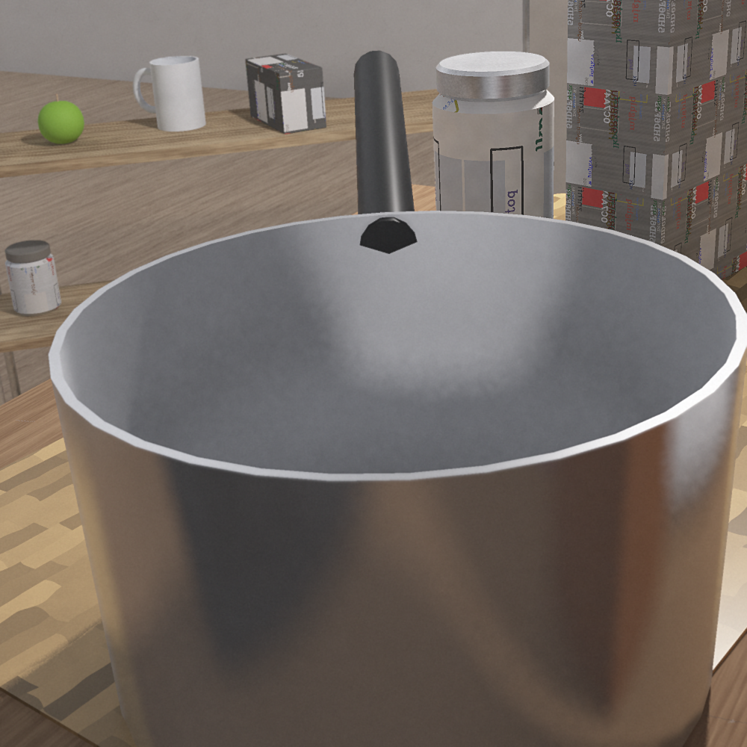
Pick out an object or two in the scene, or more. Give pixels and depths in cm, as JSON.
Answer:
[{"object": "pot", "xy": [417, 562], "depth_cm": 27.9}]

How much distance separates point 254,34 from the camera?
4269 mm

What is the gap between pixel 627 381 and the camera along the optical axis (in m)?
0.427

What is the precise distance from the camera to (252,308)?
0.446m

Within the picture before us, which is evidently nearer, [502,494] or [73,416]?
[502,494]

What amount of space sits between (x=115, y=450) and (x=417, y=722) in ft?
0.327

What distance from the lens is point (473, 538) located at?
0.278m

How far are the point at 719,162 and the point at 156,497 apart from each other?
45.0cm

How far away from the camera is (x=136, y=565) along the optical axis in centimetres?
31.4

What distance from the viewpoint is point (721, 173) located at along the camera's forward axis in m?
0.655

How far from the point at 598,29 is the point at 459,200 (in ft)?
0.357

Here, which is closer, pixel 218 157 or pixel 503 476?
pixel 503 476

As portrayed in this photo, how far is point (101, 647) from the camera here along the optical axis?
41.0 centimetres

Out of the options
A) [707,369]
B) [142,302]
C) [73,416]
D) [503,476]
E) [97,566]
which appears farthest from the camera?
[142,302]

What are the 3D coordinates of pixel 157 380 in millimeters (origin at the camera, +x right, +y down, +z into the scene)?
(-75, 2, 422)

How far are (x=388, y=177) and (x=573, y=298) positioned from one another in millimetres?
91

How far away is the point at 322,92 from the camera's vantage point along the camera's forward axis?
1634 mm

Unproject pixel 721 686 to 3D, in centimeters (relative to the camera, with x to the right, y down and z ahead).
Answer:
(10.7, 9.6, 37.8)
